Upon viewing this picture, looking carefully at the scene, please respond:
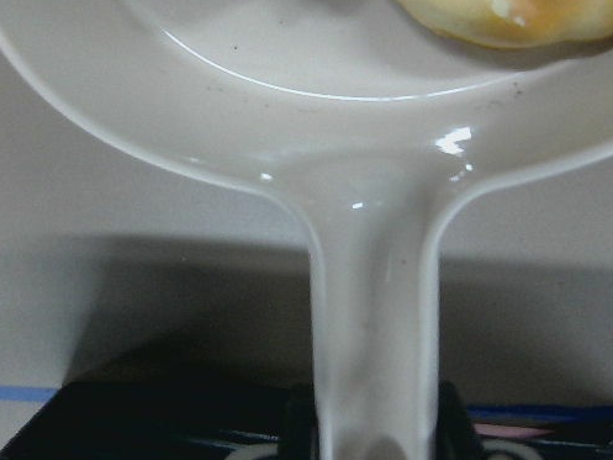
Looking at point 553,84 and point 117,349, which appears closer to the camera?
point 553,84

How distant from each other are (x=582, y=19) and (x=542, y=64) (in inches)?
0.96

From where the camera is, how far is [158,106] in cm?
17.1

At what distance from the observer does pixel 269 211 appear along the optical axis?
0.764 ft

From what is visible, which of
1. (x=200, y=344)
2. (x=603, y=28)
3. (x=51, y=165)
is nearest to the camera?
(x=603, y=28)

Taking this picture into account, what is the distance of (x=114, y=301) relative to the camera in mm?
267

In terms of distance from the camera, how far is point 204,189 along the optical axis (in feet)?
0.765

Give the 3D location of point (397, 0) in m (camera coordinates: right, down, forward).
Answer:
(0.029, -0.073, 0.178)

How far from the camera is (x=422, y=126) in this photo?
0.177 metres

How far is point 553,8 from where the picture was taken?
0.150 meters

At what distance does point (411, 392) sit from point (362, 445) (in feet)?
0.059

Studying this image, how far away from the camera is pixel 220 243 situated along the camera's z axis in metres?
0.244

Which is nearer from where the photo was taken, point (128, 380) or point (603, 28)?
point (603, 28)

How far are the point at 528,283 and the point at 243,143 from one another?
131mm

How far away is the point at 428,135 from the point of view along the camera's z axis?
17.5 centimetres

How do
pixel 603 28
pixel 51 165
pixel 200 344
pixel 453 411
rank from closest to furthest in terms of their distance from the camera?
pixel 453 411
pixel 603 28
pixel 51 165
pixel 200 344

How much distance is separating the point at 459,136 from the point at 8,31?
0.128 m

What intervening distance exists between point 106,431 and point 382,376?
164mm

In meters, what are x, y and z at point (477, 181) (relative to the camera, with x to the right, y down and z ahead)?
(0.047, -0.013, 0.154)

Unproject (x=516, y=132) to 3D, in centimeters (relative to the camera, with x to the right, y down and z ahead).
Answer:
(6.1, -2.8, 16.4)

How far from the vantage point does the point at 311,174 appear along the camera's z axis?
164mm

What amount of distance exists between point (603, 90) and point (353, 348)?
3.99 inches

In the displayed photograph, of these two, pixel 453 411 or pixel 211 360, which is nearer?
pixel 453 411
